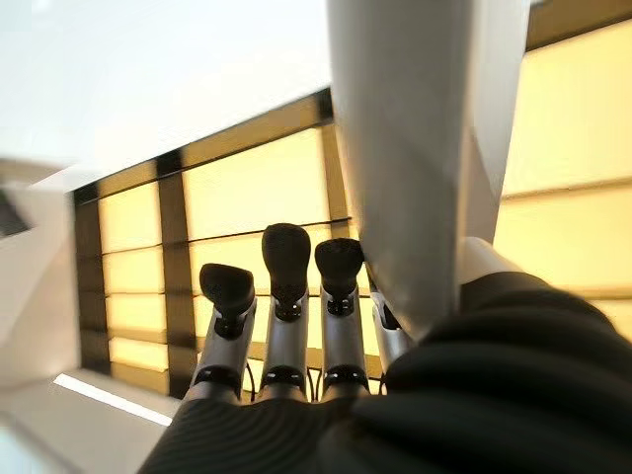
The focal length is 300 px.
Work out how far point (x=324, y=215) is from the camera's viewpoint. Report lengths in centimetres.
61.6
